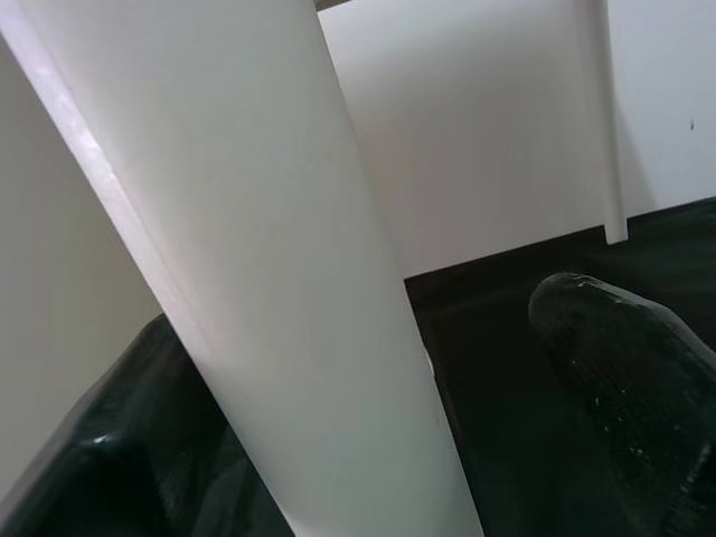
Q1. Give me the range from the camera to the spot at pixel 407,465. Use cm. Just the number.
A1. 7.8

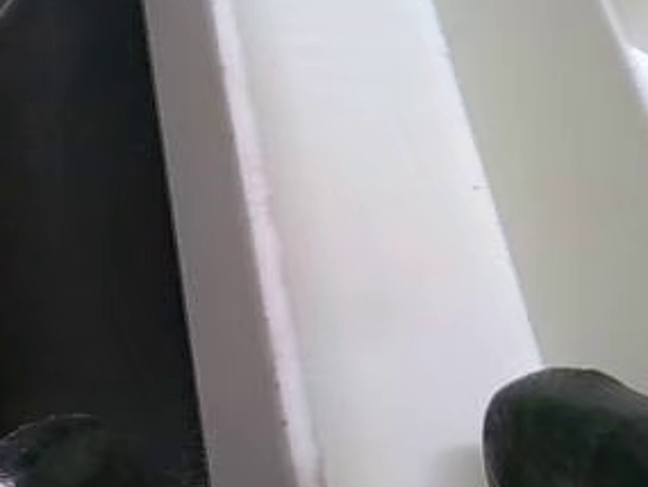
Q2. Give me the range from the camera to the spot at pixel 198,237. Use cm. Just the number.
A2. 10.6

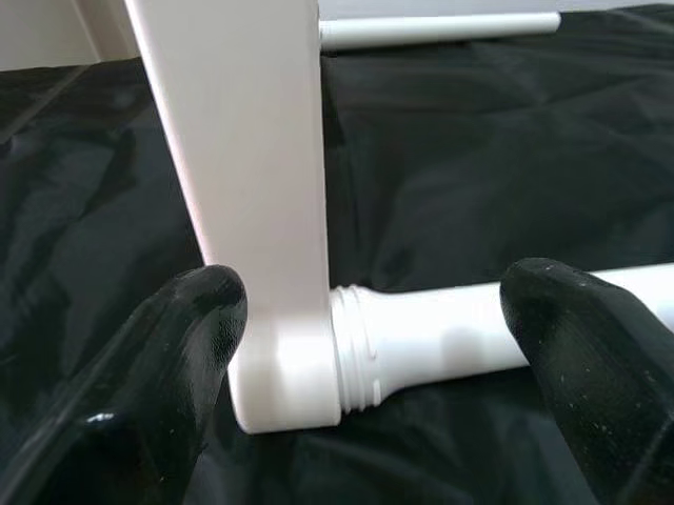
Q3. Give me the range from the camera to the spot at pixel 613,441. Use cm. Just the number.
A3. 6.5

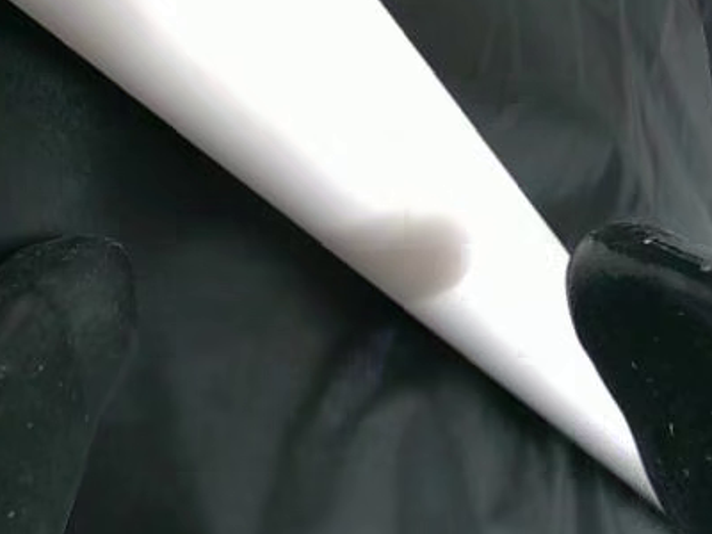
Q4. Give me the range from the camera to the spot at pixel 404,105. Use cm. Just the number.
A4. 11.6

